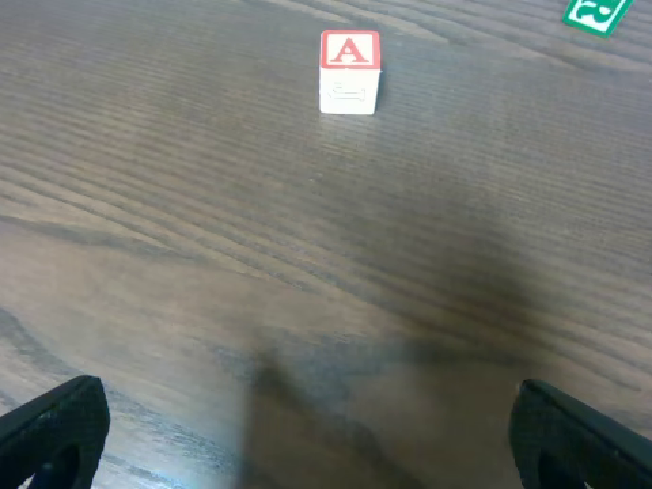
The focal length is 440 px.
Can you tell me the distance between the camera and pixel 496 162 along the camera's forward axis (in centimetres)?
22.9

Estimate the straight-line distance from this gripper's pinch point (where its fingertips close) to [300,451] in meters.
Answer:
0.083

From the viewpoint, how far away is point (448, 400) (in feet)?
0.574

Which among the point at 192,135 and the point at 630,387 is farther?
the point at 192,135

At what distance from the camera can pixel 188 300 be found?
19.1 centimetres

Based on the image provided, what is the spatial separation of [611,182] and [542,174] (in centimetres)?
3.4

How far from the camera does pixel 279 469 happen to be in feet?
0.532

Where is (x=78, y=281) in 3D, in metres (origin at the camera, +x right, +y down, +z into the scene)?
(-0.113, 0.017, 0.194)

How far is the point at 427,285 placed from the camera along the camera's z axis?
19.7 centimetres

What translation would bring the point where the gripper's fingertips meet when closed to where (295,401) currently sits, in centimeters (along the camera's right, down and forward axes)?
(-0.6, 2.8, 7.8)

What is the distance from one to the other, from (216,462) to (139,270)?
0.090 metres

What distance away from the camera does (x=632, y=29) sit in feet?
0.912

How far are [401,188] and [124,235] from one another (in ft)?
0.447

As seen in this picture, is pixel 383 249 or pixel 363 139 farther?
pixel 363 139

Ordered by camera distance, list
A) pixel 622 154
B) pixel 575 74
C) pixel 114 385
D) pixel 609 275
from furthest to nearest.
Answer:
pixel 575 74 → pixel 622 154 → pixel 609 275 → pixel 114 385

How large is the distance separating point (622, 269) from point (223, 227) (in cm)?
18.3

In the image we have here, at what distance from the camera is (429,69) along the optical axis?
0.850 ft

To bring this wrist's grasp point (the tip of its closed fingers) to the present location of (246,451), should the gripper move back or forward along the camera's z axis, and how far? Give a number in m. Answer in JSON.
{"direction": "forward", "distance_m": 0.070}

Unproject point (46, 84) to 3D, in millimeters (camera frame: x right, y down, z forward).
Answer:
(-165, -94, 250)

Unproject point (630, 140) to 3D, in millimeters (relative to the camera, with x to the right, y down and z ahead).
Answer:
(159, -54, 237)

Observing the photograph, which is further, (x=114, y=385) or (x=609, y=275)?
(x=609, y=275)

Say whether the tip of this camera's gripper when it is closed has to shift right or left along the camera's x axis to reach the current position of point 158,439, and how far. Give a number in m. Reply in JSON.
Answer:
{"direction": "left", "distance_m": 0.059}

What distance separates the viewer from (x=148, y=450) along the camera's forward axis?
0.163 metres

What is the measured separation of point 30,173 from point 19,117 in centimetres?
4.3

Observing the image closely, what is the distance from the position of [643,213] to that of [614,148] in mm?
40

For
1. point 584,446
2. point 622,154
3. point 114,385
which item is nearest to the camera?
point 584,446

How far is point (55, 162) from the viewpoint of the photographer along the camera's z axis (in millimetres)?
224
